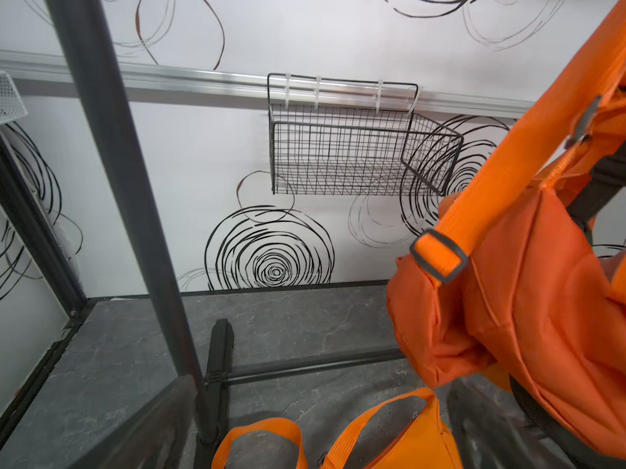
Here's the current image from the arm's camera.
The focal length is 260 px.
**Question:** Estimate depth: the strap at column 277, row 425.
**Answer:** approx. 0.396 meters

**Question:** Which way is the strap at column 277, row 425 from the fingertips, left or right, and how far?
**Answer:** left 0.065 meters

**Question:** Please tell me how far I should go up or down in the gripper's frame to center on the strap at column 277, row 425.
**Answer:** down 0.328 meters

